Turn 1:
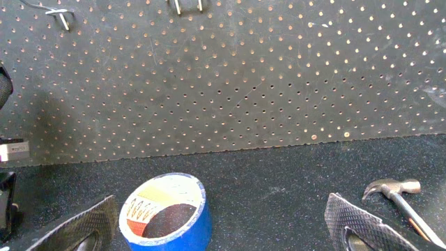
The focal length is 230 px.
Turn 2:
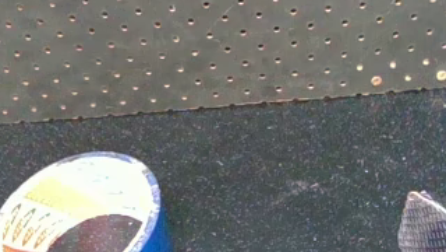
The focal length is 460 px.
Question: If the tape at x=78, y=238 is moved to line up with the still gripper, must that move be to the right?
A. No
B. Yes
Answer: B.

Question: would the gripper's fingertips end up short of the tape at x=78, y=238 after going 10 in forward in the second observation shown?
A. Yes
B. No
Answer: B.

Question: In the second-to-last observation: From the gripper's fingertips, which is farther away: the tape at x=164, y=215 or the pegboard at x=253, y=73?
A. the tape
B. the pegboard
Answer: B.

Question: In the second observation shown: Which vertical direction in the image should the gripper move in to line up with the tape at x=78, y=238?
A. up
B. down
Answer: B.

